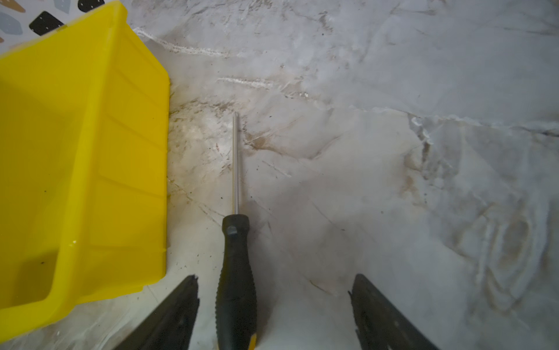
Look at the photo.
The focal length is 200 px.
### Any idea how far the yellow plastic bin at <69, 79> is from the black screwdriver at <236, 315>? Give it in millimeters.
302 mm

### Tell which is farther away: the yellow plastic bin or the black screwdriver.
The yellow plastic bin

